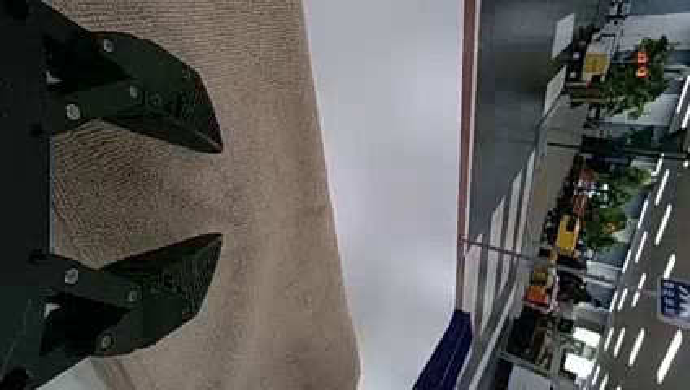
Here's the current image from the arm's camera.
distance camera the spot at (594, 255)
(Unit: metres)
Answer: 8.68 metres
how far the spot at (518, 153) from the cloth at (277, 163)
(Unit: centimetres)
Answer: 536 centimetres
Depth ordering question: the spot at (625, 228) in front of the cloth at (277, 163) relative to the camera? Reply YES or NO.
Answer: NO
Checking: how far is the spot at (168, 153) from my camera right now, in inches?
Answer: 7 inches
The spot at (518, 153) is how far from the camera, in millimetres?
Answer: 4956 millimetres
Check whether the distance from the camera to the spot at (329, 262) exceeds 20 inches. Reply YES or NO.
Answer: NO
